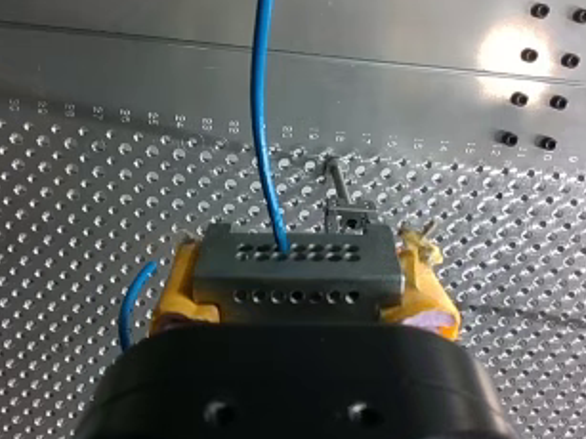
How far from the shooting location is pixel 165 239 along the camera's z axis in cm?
46.3

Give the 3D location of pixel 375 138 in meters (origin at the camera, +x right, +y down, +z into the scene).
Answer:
(0.062, -0.062, 0.434)

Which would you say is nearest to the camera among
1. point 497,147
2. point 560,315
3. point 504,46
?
point 504,46

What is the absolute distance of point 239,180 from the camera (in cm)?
44.4

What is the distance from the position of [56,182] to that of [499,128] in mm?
340

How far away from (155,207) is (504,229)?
0.281m

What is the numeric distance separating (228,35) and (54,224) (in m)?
0.202

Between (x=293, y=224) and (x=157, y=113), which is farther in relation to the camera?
(x=293, y=224)

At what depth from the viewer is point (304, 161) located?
44.0 cm

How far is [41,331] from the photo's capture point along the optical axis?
1.609 ft

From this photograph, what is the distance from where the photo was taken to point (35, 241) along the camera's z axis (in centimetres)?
46.0

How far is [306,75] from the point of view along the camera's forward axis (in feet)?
1.367

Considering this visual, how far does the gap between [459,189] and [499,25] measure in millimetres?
122

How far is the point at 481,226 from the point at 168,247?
0.832ft

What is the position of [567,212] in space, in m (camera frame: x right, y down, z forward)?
(0.219, -0.005, 0.457)

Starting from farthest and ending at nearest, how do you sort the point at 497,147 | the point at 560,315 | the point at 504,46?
the point at 560,315
the point at 497,147
the point at 504,46

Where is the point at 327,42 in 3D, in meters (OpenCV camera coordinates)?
(0.024, -0.125, 0.409)

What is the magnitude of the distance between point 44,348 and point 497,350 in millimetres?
395

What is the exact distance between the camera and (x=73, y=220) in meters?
0.456

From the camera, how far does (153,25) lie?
403 millimetres

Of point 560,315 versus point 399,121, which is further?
point 560,315

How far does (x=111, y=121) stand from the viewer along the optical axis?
1.401 ft

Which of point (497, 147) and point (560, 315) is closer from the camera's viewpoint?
point (497, 147)
